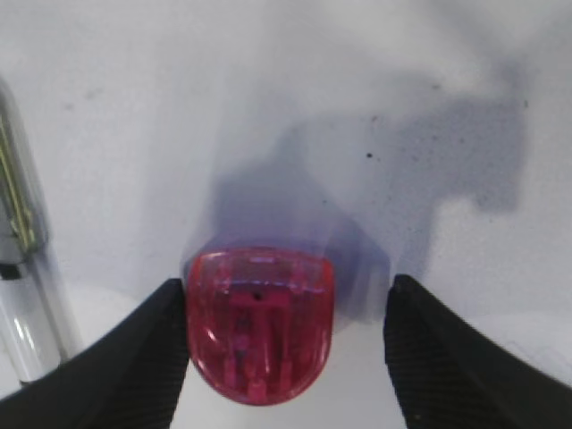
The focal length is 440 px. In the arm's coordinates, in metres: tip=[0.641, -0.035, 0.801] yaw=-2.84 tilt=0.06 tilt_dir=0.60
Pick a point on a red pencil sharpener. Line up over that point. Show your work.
Red pencil sharpener: pixel (260, 326)
Spot straight below the gripper: (283, 289)
Error right in the picture ≈ -0.005 m
Error up in the picture ≈ -0.002 m
Picture right, in the arm's axes = (cos(yaw), sin(yaw)) = (cos(-2.84), sin(-2.84)) = (-0.955, -0.297)
Picture up, in the arm's axes = (-sin(yaw), cos(yaw)) = (0.297, -0.955)
Move = error right × picture right + error up × picture up = -0.005 × (-0.955, -0.297) + (-0.002) × (0.297, -0.955) = (0.004, 0.003) m
New position = tip + move = (0.641, -0.035) + (0.004, 0.003) = (0.645, -0.032) m
Distance to move = √(0.004² + 0.003²) = 0.005 m
Lined up already (within 0.02 m)? 0.005 < 0.02, so yes
